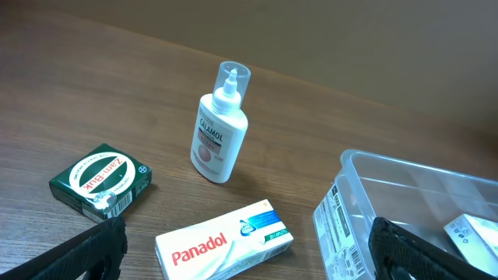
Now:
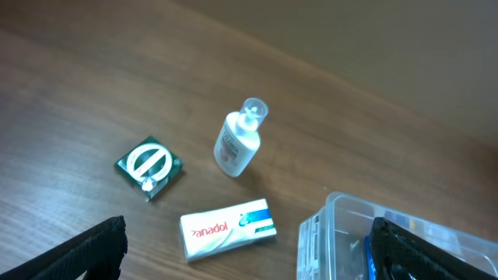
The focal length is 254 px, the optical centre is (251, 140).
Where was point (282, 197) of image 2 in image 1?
[286, 200]
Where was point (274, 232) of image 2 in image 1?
[290, 237]
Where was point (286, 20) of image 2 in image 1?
[246, 29]
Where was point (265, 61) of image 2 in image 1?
hidden
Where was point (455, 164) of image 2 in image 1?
[447, 145]
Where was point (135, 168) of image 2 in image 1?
[83, 183]
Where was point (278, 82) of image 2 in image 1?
[250, 89]
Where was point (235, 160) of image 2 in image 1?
[220, 153]
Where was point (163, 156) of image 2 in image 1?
[123, 164]
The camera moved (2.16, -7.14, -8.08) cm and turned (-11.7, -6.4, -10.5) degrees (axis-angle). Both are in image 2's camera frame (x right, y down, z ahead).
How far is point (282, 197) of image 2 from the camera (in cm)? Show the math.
Match in image 1: (286, 200)
Lens distortion: small
Without the rotation = (286, 200) rotated by (11.7, 6.4, 10.5) degrees = (307, 156)
Parallax in y = 156 - 197 = -41 px
Pixels from centre = 156 - 140 = 16 px
Depth = (focal length · move down - pixels from centre · move ahead) / parallax = (254 · (-7.14) - 16 · (-8.08)) / (-41) = (-1813.56 - (-129.28)) / (-41) = -1684.28 / (-41) = 41.1 cm
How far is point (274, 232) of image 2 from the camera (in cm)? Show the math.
Match in image 1: (290, 237)
Lens distortion: small
Without the rotation = (290, 237) rotated by (11.7, 6.4, 10.5) degrees = (303, 190)
Parallax in y = 190 - 232 = -42 px
Pixels from centre = 190 - 140 = 50 px
Depth = (focal length · move down - pixels from centre · move ahead) / parallax = (254 · (-7.14) - 50 · (-8.08)) / (-42) = (-1813.56 - (-404)) / (-42) = -1409.56 / (-42) = 33.6 cm
